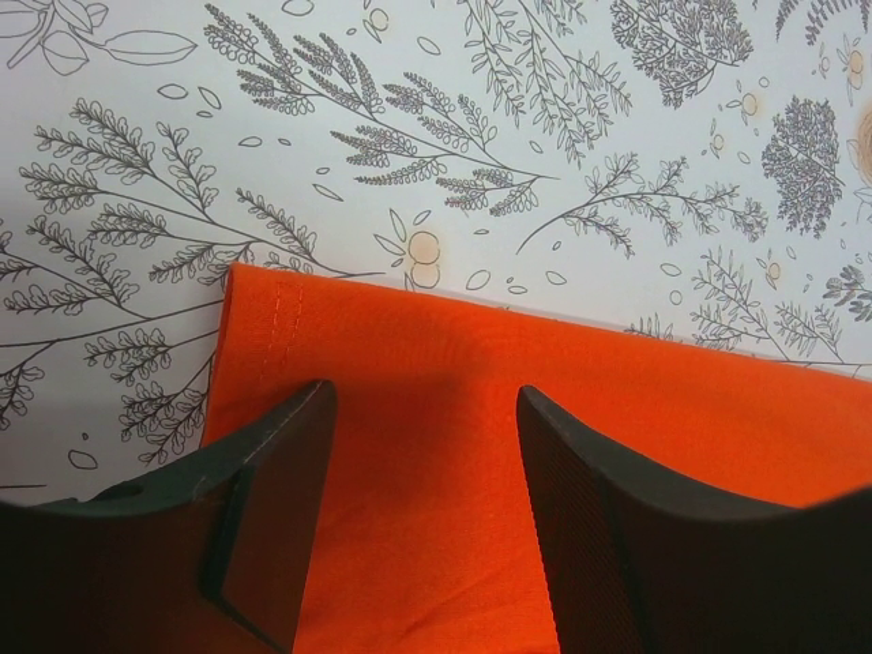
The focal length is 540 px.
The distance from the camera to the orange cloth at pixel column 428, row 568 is 16.9 cm.
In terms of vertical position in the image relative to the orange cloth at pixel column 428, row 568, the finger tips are further up.
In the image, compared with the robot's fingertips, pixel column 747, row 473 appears lower.
